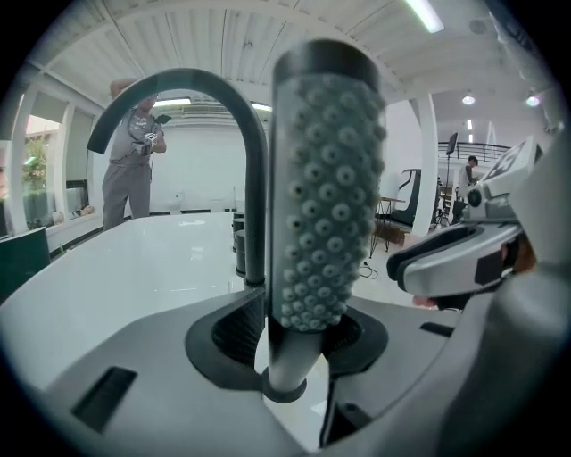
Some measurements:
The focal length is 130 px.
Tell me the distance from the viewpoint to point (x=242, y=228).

Approximately 1.0 feet.

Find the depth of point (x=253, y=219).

Approximately 0.5 feet.

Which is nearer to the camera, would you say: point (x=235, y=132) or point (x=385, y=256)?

Point (x=385, y=256).

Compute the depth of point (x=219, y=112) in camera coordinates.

Approximately 8.1 feet.

